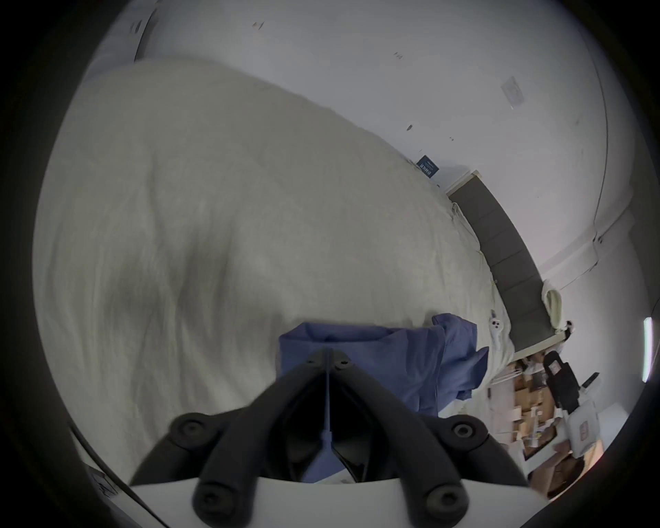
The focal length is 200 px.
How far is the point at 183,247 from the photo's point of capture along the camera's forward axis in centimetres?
14.7

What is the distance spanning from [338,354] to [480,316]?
2.335 ft

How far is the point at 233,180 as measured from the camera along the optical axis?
21.4cm

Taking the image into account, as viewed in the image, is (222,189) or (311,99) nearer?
(222,189)

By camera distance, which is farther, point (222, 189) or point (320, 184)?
point (320, 184)

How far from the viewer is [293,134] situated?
367 mm

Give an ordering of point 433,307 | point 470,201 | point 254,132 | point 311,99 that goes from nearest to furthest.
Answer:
point 254,132
point 433,307
point 311,99
point 470,201

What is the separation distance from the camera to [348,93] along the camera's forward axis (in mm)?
726

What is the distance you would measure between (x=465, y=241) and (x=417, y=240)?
57.9 centimetres

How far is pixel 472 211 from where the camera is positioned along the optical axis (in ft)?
3.312

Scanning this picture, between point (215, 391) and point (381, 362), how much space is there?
0.163 m

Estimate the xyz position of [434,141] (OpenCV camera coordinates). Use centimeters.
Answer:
(64.5, -77.0, 94.2)

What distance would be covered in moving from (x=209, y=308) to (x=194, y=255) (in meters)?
0.052

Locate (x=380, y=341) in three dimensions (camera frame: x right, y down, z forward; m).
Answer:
(0.054, 0.084, 0.197)

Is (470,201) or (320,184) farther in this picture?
(470,201)

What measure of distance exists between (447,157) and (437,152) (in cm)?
10.1

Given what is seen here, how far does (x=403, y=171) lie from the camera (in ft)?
2.463

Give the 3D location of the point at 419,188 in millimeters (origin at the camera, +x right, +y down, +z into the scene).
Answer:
(385, -329, 748)

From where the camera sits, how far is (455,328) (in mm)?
276

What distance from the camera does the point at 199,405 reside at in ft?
0.327

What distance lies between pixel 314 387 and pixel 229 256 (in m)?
0.148

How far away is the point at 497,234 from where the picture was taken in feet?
2.751

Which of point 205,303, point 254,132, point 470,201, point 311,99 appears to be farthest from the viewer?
point 470,201
